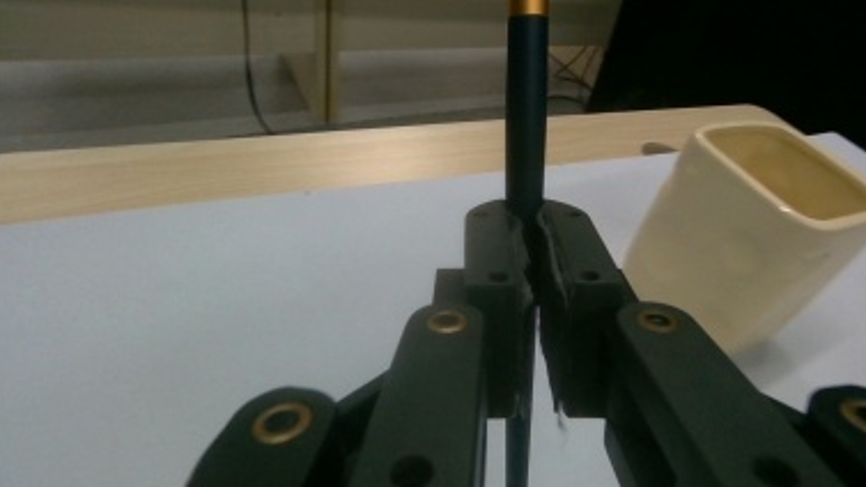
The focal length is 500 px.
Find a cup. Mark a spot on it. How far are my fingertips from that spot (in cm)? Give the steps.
Where the fingertips would meet: at (518, 245), depth ≈ 11.4 cm
Cup: at (768, 214), depth ≈ 22.2 cm
Ahead = object depth - fingertip depth = 22.2 - 11.4 = 10.8 cm
Right of the fingertips ≈ 12.1 cm
Down from the fingertips ≈ -0.6 cm
Distance = sqrt(ahead^2 + right^2 + down^2) = sqrt(10.8^2 + 12.1^2 + (-0.6)^2) = 16.2 cm
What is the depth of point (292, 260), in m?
0.279
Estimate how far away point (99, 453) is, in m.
0.190
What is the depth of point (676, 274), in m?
0.271
